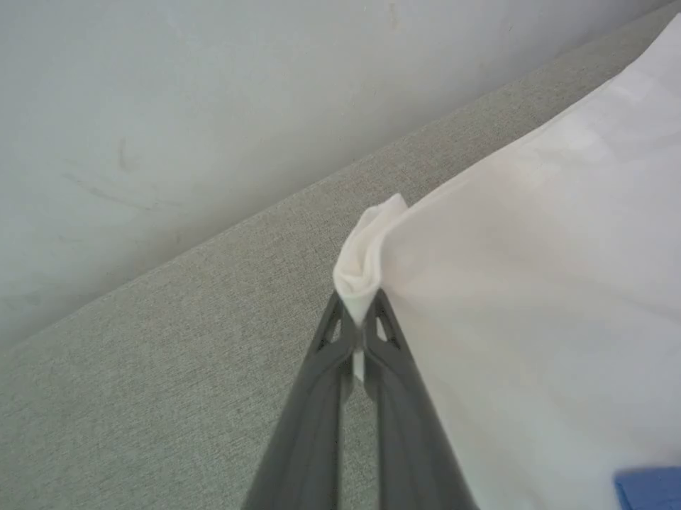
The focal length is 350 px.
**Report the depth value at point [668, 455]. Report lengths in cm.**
About 11.3 cm from the camera.

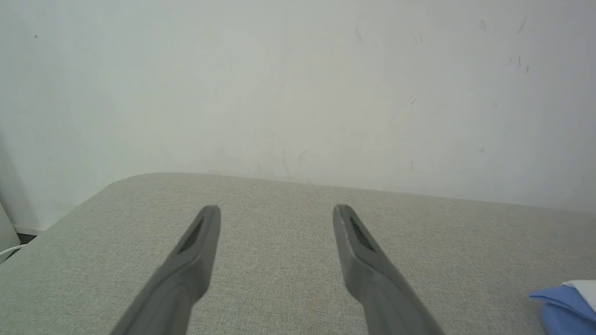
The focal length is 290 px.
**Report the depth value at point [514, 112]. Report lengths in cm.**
About 53.4 cm from the camera.

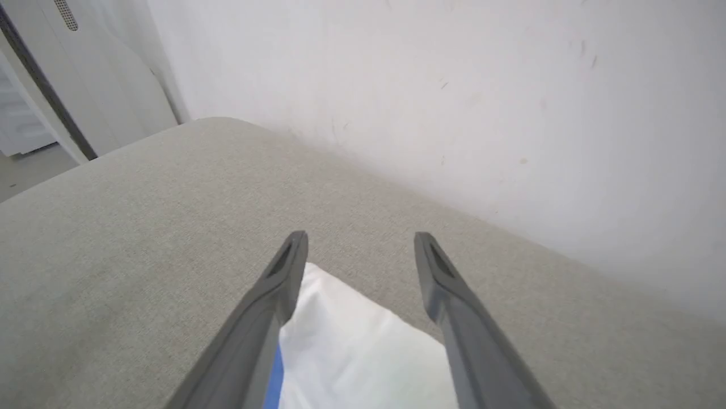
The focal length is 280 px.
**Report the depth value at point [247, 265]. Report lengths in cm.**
About 29.4 cm from the camera.

